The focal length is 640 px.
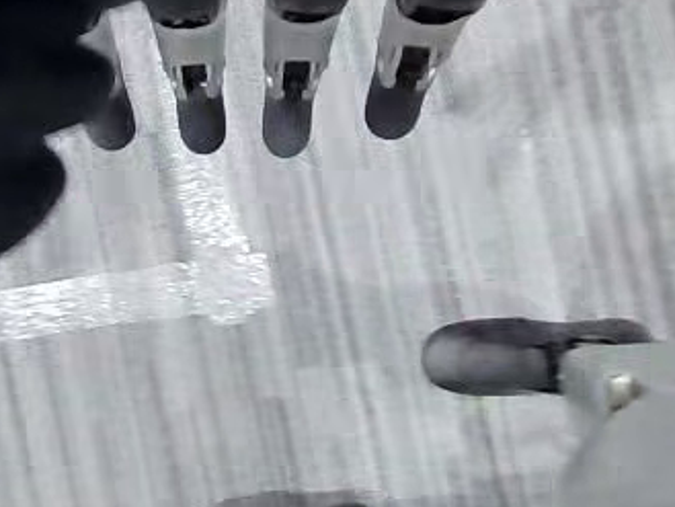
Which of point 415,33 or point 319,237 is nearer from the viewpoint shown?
point 415,33

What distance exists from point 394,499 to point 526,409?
14.6 cm

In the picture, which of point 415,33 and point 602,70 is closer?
point 415,33

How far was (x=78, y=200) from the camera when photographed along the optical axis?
61.5 cm

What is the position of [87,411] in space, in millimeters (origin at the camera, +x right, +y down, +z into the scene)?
(-260, 167, 658)

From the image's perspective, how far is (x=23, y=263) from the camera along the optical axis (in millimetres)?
632

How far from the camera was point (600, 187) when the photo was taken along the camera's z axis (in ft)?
2.04

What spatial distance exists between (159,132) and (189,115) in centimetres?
45.3

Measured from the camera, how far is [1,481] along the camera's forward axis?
68.8cm

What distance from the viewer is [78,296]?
63.5 cm

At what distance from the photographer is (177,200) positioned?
61.1 centimetres

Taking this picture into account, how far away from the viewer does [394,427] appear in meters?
0.65

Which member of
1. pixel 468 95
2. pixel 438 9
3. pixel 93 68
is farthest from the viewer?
pixel 468 95

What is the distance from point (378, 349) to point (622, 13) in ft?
1.17

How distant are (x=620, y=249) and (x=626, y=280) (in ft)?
0.09

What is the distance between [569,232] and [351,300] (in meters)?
0.20

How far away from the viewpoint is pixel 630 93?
2.005 ft

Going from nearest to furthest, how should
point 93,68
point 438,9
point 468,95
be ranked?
point 93,68
point 438,9
point 468,95

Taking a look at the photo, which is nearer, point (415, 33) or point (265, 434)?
point (415, 33)

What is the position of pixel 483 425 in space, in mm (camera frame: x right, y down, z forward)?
(125, 153, 645)

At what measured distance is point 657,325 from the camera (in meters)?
0.64

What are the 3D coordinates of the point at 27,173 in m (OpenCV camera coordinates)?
(-0.032, -0.008, 0.062)

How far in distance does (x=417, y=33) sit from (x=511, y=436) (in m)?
0.56
